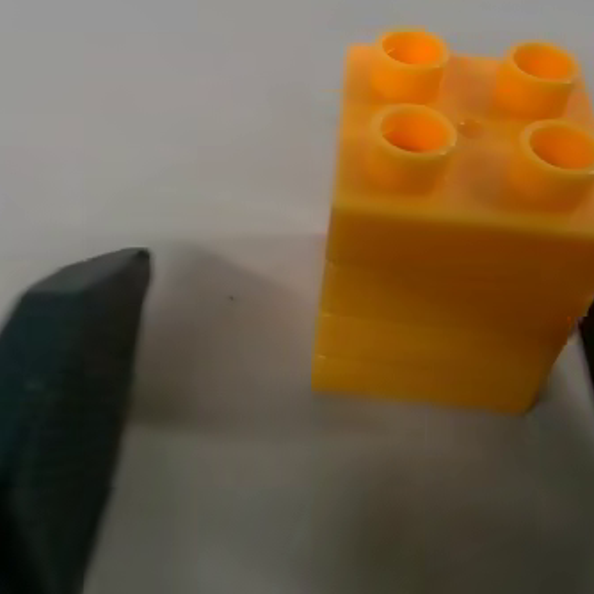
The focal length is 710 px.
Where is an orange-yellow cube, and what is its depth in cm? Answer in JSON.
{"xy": [472, 232], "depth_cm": 7.4}
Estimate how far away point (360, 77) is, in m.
0.090
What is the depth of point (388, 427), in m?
0.095
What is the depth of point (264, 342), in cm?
10.3
